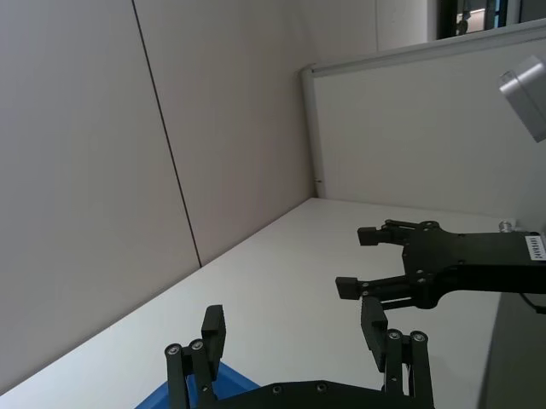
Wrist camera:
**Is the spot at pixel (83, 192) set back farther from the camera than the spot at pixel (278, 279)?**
No.

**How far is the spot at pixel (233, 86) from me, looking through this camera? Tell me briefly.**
That's 70.2 centimetres.

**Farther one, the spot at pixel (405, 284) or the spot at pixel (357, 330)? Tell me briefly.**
The spot at pixel (357, 330) lies farther out.

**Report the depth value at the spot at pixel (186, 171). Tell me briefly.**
The spot at pixel (186, 171) sits about 63.2 centimetres away.

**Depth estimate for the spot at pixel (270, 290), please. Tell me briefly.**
About 57.4 centimetres.

